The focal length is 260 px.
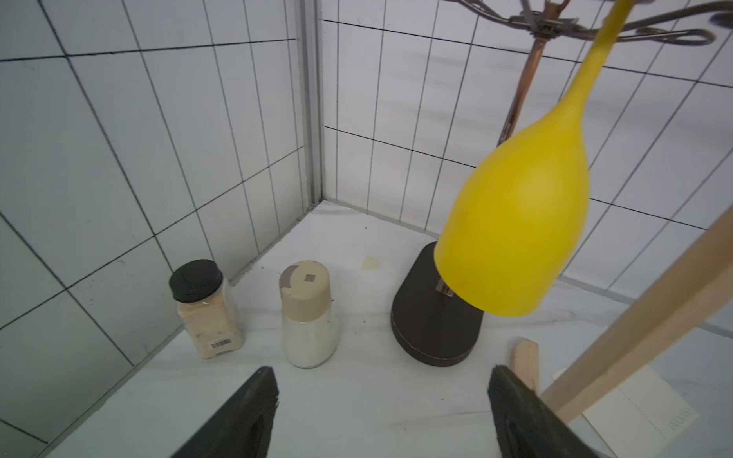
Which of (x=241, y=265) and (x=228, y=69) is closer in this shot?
(x=228, y=69)

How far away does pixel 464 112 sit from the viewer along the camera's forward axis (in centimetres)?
40.4

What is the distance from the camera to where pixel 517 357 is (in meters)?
0.317

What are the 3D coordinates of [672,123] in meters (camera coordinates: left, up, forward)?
(-0.384, 0.124, 0.320)

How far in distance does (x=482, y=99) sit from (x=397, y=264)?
26.7cm

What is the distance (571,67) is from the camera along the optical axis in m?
0.331

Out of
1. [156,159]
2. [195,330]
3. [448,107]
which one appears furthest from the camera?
[448,107]

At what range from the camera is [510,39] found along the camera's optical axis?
0.339m

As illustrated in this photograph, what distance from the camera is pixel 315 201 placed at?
0.576 m

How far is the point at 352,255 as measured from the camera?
0.432 meters

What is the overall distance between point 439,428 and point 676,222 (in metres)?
0.439

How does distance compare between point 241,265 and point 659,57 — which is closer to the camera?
point 659,57

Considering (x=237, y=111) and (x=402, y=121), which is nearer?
(x=237, y=111)

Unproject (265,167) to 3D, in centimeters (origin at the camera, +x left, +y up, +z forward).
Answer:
(17.2, 9.9, 45.3)

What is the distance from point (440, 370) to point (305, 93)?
464mm

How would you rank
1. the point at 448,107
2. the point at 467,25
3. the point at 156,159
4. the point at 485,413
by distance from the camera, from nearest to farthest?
the point at 485,413 < the point at 156,159 < the point at 467,25 < the point at 448,107

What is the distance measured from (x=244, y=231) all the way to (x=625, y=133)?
1.881 feet

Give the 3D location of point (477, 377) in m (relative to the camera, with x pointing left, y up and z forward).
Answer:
(-0.128, -0.161, 0.303)

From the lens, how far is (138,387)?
0.864ft

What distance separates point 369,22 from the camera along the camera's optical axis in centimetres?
39.3

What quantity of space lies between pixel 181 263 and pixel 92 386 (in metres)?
0.142

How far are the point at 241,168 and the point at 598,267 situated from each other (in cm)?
61.7

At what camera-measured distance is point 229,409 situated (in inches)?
2.89
